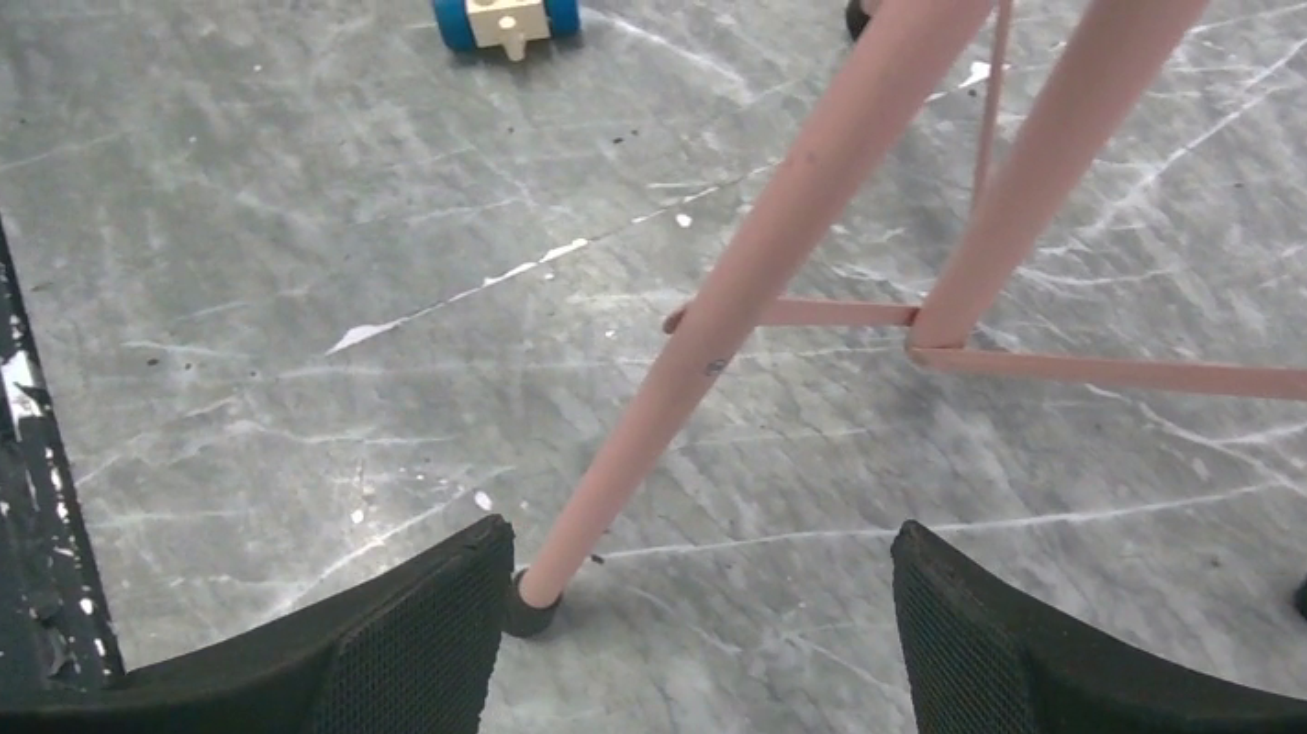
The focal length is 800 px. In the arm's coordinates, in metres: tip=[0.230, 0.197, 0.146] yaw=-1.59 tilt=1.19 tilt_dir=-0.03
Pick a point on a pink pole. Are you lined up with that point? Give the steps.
Pink pole: pixel (916, 37)
Going straight down, the gripper lands at: (705, 617)
Offset right in the picture ≈ 0.032 m
Offset up in the picture ≈ 0.060 m
Picture right, in the arm's axes = (cos(yaw), sin(yaw)) = (cos(-1.59), sin(-1.59)) = (-0.019, -1.000)
Picture up, in the arm's axes = (-sin(yaw), cos(yaw)) = (1.000, -0.019)
Move = offset right × picture right + offset up × picture up = 0.032 × (-0.019, -1.000) + 0.060 × (1.000, -0.019) = (0.059, -0.033) m
Goal = tip + move = (0.230, 0.197) + (0.059, -0.033) = (0.289, 0.164) m
Distance to move = √(0.059² + (-0.033)²) = 0.068 m
Lined up (within 0.02 m)? 0.068 ≥ 0.02, so no
